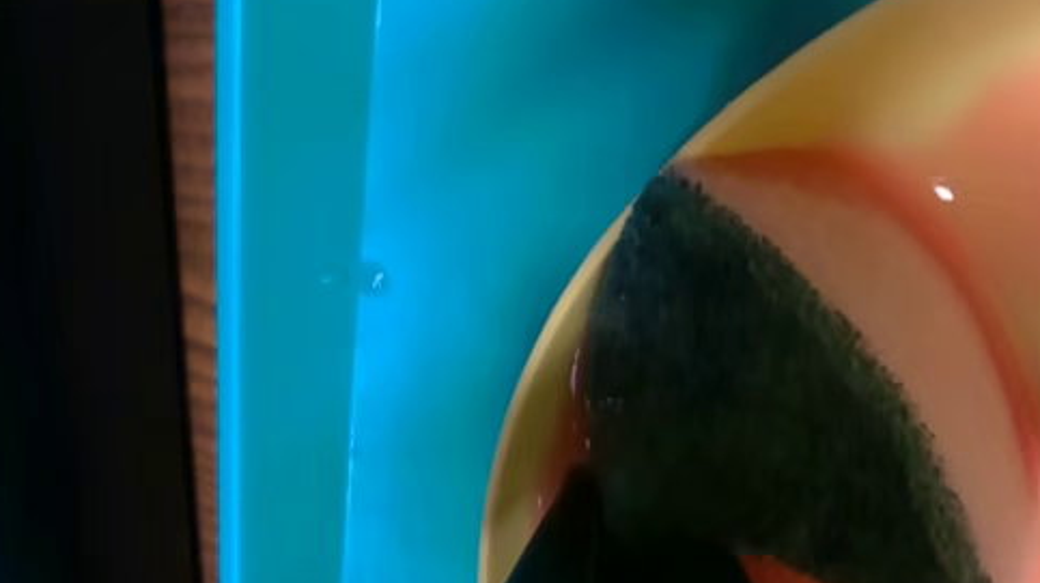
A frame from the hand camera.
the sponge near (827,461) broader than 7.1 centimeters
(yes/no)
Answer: no
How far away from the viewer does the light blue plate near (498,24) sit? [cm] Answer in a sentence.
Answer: The camera sees the light blue plate near (498,24) at a depth of 9.8 centimeters.
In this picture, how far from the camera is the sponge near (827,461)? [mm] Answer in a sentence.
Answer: The camera is separated from the sponge near (827,461) by 67 millimeters.
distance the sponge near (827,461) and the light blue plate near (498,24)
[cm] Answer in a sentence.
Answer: The Euclidean distance from the sponge near (827,461) to the light blue plate near (498,24) measures 7.1 centimeters.
